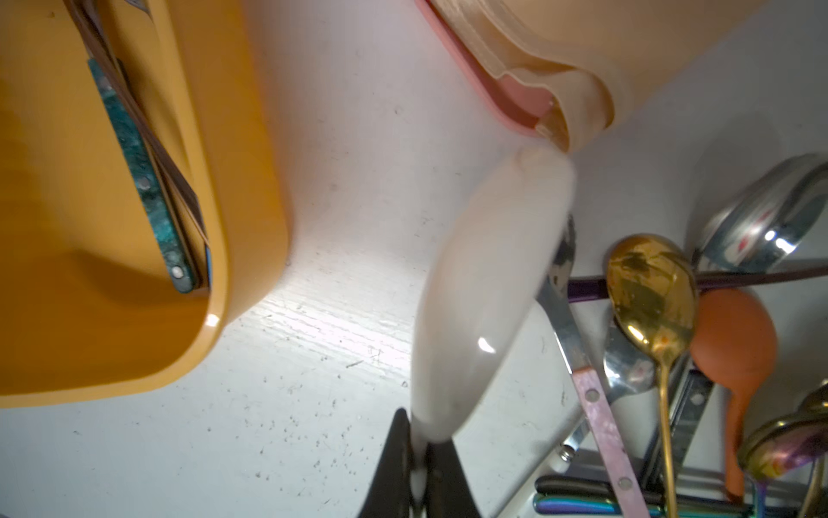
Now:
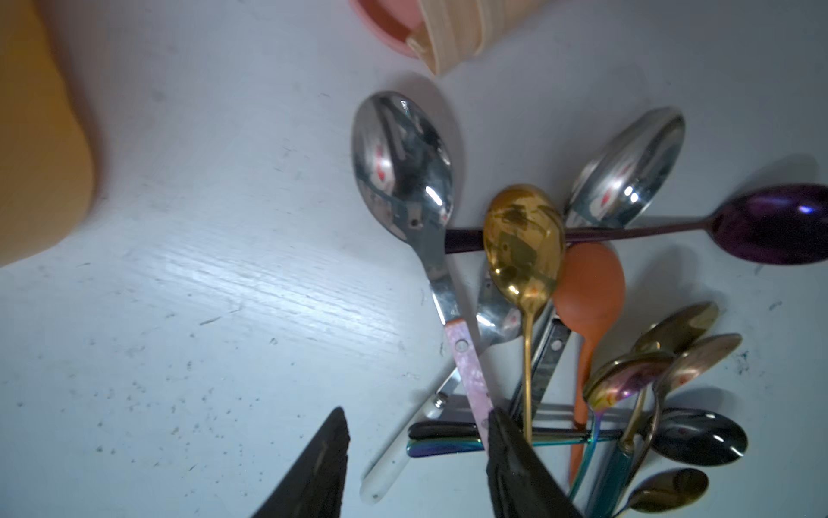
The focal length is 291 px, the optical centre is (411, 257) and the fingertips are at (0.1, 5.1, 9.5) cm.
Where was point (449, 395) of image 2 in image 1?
[576, 448]
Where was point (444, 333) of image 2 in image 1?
[570, 382]
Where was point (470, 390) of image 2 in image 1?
[603, 444]
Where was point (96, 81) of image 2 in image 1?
[293, 181]
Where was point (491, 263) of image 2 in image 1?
[616, 312]
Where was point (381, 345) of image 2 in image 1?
[502, 391]
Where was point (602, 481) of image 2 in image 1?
out of view
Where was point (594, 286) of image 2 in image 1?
[738, 336]
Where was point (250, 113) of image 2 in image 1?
[398, 193]
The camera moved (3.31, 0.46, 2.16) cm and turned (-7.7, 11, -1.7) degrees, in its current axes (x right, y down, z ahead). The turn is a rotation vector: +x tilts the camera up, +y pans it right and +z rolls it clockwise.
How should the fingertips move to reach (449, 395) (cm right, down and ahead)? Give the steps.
Match in image 1: (576, 448)
Lens distortion: small
With the camera's turn undone = (576, 448) rotated by (7.7, -11, 1.7) degrees = (496, 388)
Disparity in x = 496 − 449 = 47 px
Pixels from centre = 496 − 411 = 85 px
Depth = (focal length × move right − pixels from centre × move ahead) ÷ disparity = (291 × 3.31 − 85 × 2.16) ÷ 47 = (963.21 − 183.6) ÷ 47 = 779.61 ÷ 47 = 16.6 cm
Right of the camera ≈ 2.2 cm
Down from the camera ≈ 7.3 cm
From the fingertips = (right, down, depth) − fingertips = (2.2, 7.3, 16.6) − (0.1, 5.1, 9.5) = (2.1, 2.2, 7.1) cm
Between the fingers? no
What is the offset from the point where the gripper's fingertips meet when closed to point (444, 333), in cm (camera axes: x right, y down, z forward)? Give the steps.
Match in image 1: (570, 382)
Lens distortion: small
With the camera's turn undone = (570, 382) rotated by (7.7, -11, 1.7) degrees = (496, 334)
Disparity in x = 496 − 444 = 52 px
Pixels from centre = 496 − 411 = 85 px
Depth = (focal length × move right − pixels from centre × move ahead) ÷ disparity = (291 × 3.31 − 85 × 2.16) ÷ 52 = (963.21 − 183.6) ÷ 52 = 779.61 ÷ 52 = 15.0 cm
Right of the camera ≈ 1.7 cm
Down from the camera ≈ 3.6 cm
From the fingertips = (right, down, depth) − fingertips = (1.7, 3.6, 15.0) − (0.1, 5.1, 9.5) = (1.6, -1.5, 5.5) cm
Between the fingers? no
